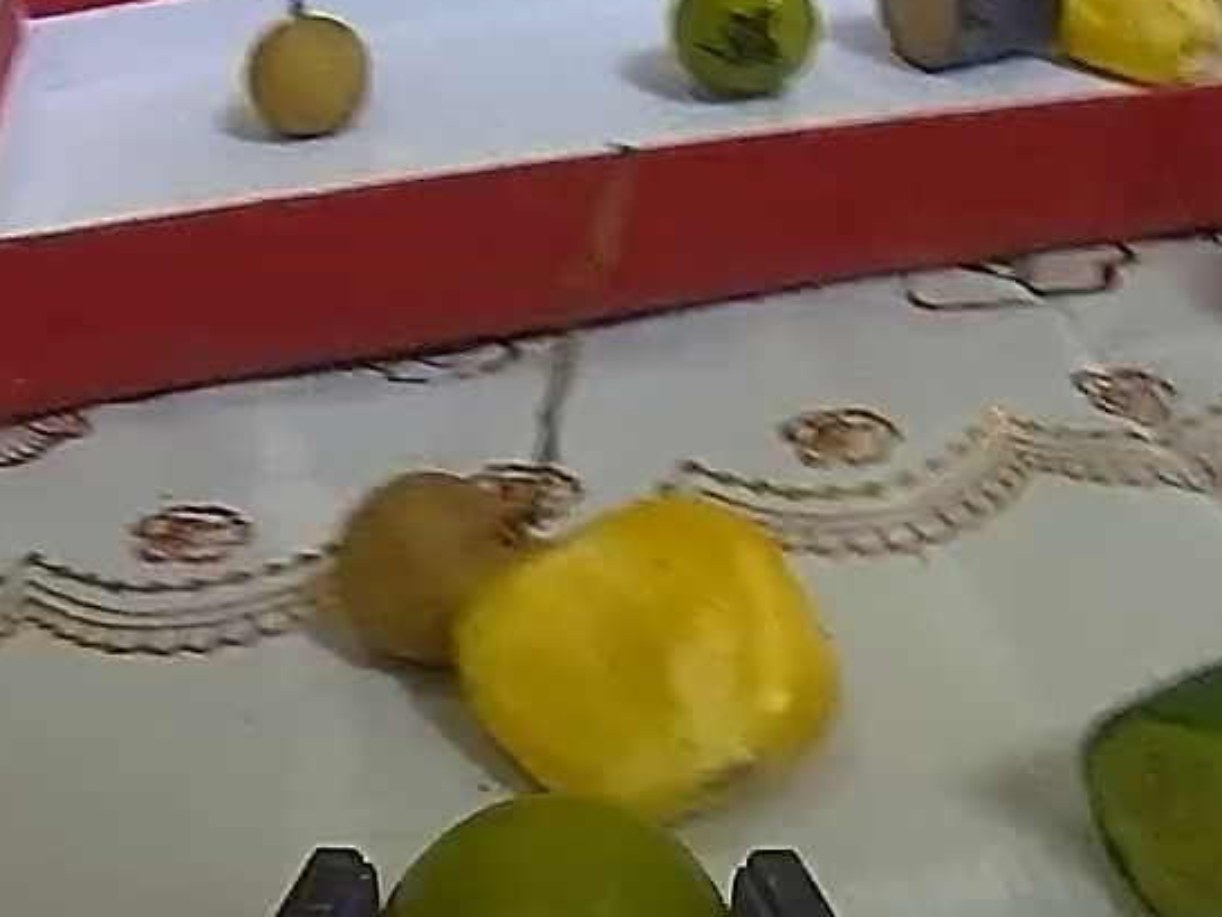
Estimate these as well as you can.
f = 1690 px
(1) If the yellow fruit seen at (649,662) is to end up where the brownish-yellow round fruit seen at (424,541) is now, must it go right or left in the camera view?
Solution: left
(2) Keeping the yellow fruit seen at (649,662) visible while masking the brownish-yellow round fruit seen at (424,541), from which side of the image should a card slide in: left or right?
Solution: left
